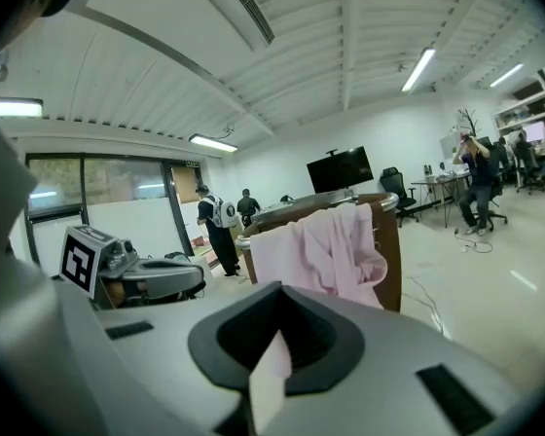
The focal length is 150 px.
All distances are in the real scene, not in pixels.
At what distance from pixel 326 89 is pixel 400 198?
2739mm

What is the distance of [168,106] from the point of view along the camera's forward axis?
5.302ft

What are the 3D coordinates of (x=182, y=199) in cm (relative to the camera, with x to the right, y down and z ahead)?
(-205.3, -40.3, 306.3)

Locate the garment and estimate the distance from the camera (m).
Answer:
(325, 248), 0.269 m

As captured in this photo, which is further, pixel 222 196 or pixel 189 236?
pixel 222 196

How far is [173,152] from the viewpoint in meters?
2.748

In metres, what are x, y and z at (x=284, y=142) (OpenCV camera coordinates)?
(0.292, -1.872, 3.363)

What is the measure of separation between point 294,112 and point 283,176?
1.547 metres

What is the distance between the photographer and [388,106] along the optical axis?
87.93 inches

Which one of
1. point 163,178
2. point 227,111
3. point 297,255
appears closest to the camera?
point 297,255

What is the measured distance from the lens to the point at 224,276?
2789 millimetres

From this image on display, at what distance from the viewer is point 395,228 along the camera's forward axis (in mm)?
289

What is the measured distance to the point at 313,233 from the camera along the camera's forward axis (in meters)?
0.275

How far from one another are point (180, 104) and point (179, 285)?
8.818 ft

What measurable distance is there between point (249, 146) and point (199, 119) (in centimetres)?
166.6

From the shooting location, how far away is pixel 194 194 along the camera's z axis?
10.935 ft

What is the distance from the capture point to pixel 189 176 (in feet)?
10.710

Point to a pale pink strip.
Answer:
[270,381]
